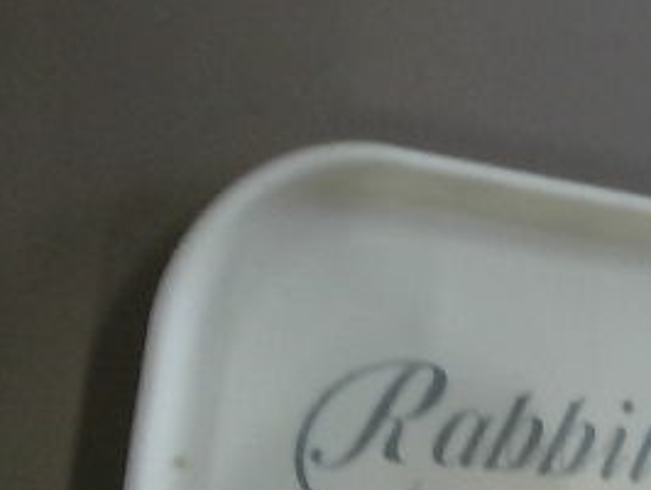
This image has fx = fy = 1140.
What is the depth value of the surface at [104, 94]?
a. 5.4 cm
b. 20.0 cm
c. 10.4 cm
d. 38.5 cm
b. 20.0 cm
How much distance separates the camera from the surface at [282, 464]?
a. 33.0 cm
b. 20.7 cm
b. 20.7 cm
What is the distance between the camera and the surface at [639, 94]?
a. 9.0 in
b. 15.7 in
a. 9.0 in
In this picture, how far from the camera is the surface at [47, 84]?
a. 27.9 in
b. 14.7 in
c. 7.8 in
c. 7.8 in
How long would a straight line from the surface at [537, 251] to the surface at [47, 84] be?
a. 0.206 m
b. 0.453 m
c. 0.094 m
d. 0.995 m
c. 0.094 m
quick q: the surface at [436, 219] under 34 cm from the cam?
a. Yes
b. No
a. Yes
